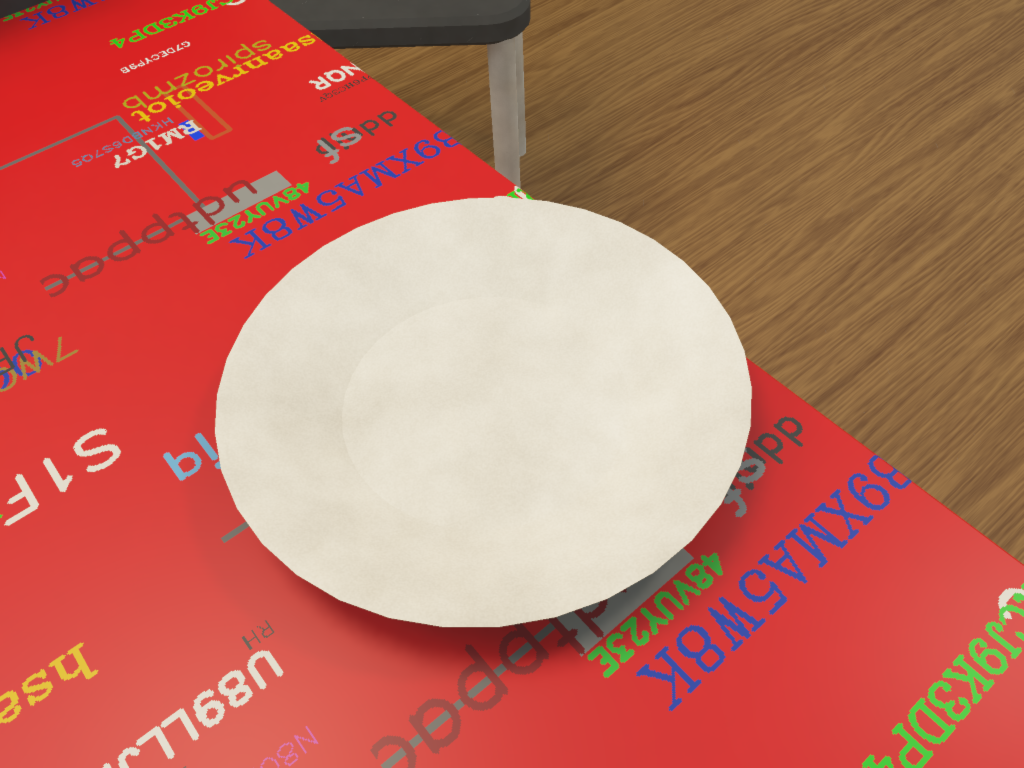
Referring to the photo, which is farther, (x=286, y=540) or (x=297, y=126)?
(x=297, y=126)

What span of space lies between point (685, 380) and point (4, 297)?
0.902 feet

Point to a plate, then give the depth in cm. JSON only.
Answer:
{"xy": [483, 412], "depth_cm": 30.4}

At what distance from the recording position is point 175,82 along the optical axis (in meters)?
0.443

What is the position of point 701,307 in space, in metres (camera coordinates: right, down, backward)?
(0.068, -0.027, -0.310)

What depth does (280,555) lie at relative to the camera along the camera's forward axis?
0.254 m

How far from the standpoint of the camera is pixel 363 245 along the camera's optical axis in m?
0.337

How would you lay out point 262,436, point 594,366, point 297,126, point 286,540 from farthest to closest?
point 297,126, point 594,366, point 262,436, point 286,540

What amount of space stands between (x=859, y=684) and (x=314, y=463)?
0.180 metres

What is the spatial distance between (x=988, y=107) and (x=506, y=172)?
3.164 feet

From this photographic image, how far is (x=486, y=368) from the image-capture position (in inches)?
12.43

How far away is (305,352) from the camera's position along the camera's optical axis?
0.314 metres

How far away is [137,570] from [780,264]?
111.8 centimetres

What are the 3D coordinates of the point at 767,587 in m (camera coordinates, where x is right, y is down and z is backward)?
(0.078, 0.062, -0.265)

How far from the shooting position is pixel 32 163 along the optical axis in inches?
16.00

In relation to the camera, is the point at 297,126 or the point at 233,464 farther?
the point at 297,126

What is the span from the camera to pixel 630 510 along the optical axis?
0.884 ft

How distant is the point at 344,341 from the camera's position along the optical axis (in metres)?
0.321
